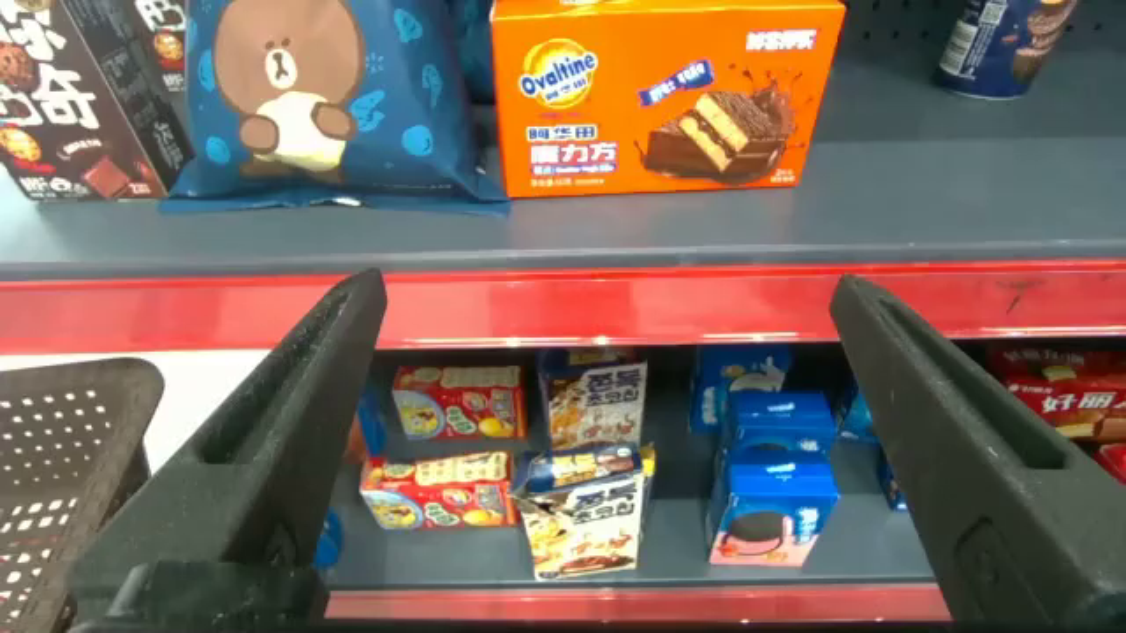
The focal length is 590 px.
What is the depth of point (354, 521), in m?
0.629
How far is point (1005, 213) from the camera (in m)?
0.326
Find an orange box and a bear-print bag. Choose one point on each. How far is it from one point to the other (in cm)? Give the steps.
Orange box: pixel (665, 97), depth: about 30.5 cm
Bear-print bag: pixel (317, 88), depth: about 28.8 cm
Gap across the image: about 17.6 cm
Depth gap = 30.5 - 28.8 = 1.7 cm
Straight-line distance = sqrt(gap across the image^2 + depth gap^2) = sqrt(17.6^2 + 1.7^2) = 17.7 cm
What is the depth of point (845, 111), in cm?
41.8
